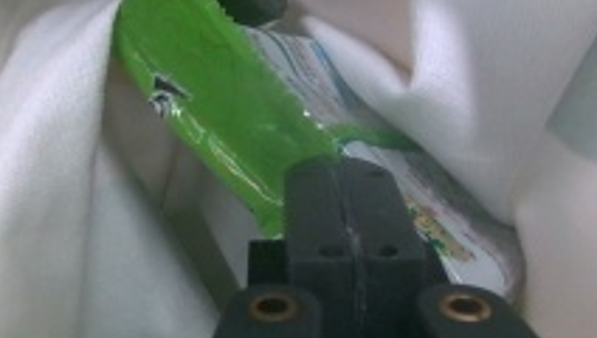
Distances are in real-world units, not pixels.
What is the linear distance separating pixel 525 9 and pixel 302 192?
0.293 feet

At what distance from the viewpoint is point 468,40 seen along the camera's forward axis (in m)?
0.156

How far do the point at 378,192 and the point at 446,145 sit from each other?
73mm

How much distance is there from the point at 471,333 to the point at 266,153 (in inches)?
2.32

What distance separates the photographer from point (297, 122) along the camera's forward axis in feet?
0.375

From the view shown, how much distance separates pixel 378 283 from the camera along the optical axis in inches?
3.01

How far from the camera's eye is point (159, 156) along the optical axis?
19.1 cm

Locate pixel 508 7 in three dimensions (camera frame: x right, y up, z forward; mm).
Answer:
(51, 40, 151)

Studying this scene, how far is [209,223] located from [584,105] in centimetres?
11.3

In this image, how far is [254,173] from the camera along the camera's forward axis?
0.117 m

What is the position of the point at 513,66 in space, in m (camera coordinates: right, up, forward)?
(0.053, 0.025, 0.152)

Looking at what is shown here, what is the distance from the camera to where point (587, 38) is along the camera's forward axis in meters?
0.147

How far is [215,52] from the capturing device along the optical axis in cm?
11.2

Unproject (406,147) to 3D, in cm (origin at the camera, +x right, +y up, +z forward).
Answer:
(2.9, 0.6, 16.8)

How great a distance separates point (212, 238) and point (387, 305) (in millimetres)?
123

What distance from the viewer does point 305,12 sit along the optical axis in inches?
8.00

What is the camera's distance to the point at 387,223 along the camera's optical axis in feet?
0.276
